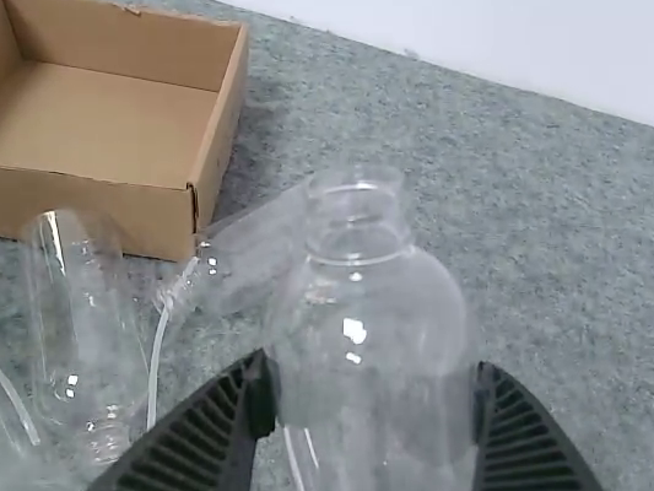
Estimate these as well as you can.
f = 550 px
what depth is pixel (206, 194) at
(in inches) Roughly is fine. 11 in
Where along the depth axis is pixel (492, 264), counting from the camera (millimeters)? 313 mm
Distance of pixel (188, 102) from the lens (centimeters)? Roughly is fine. 37 cm
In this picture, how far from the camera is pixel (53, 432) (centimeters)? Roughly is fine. 22 cm
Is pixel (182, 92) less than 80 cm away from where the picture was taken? yes
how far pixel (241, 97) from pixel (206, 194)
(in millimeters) 103 mm
